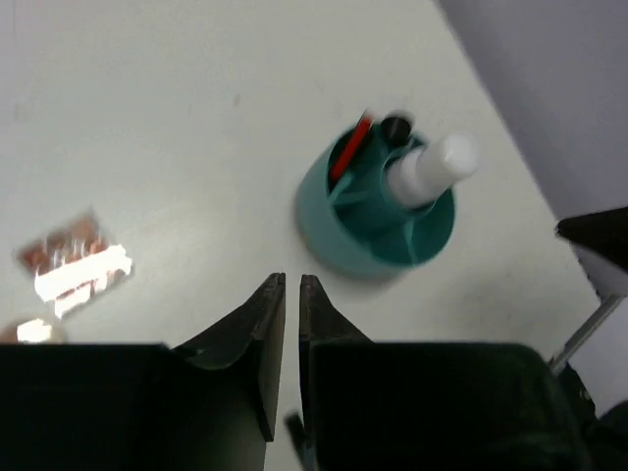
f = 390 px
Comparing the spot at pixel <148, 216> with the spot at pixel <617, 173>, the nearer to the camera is the spot at pixel <148, 216>.
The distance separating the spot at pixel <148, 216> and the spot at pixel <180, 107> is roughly 12.4 centimetres.
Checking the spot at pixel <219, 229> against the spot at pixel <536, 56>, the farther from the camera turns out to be the spot at pixel <536, 56>.
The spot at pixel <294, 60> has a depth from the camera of 47.3 centimetres.
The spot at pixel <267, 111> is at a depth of 44.3 centimetres.
